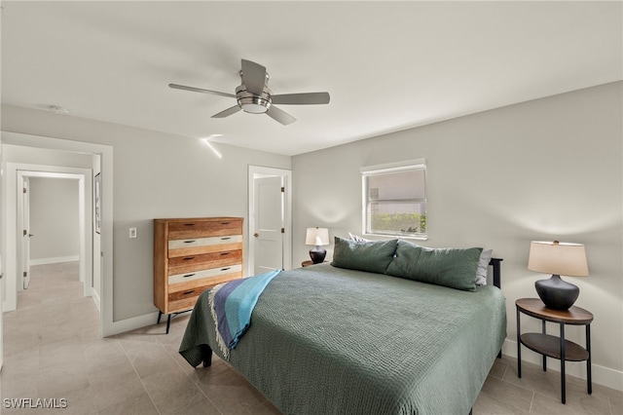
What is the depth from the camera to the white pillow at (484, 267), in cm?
255.3
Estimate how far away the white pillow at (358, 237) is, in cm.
372.6
